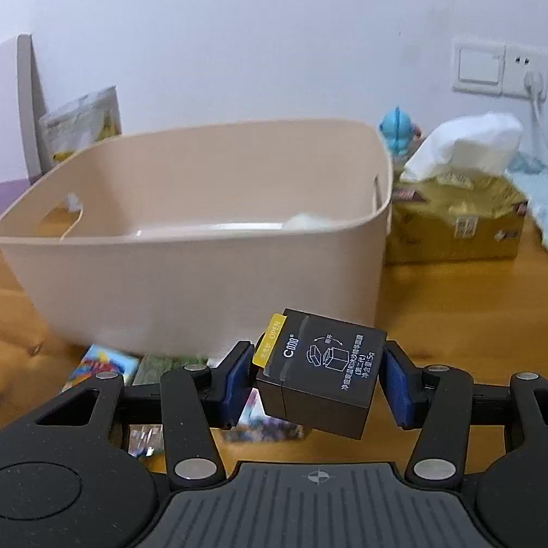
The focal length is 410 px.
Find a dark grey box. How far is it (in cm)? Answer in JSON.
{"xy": [321, 373], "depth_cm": 11.6}
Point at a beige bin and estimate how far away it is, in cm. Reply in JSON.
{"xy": [192, 267], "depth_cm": 20.9}
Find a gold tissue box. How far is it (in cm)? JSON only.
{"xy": [457, 213], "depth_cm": 32.7}
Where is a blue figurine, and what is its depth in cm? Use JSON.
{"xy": [397, 134], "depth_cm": 55.6}
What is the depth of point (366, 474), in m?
0.06
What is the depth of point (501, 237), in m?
0.34
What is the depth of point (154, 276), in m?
0.21
